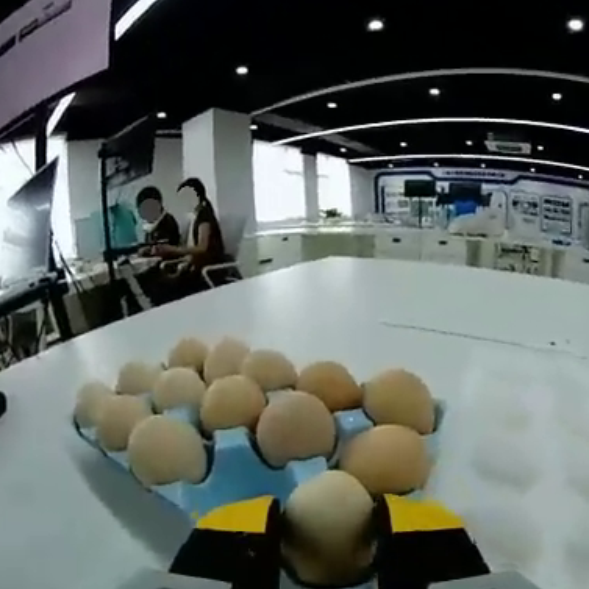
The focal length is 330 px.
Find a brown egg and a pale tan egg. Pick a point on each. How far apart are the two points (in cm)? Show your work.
Brown egg: at (325, 378), depth: about 20.1 cm
Pale tan egg: at (164, 444), depth: about 14.1 cm
Offset in the image plane: about 8.3 cm
Depth offset = 20.1 - 14.1 = 6.0 cm
Straight-line distance = sqrt(offset in the image plane^2 + depth offset^2) = sqrt(8.3^2 + 6.0^2) = 10.2 cm
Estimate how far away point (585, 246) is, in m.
2.391
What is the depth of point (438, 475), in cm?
14.3
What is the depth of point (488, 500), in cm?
12.4
